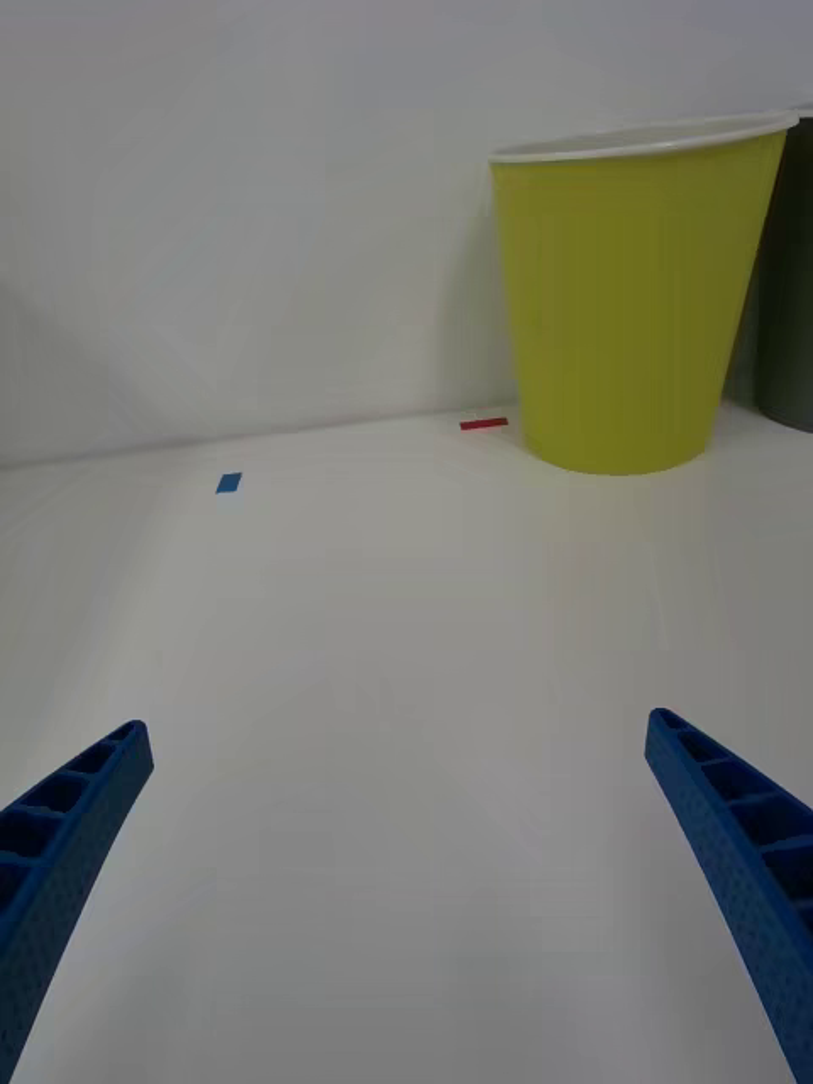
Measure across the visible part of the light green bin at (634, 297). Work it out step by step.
Physical size ≈ 27.5 cm
Edge pixels: (640, 131), (684, 461)
Size in the image = √((684 - 640)² + (461 - 131)²) = 333 px
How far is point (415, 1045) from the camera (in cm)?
20.6
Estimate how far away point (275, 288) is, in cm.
61.2
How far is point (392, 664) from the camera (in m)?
0.38
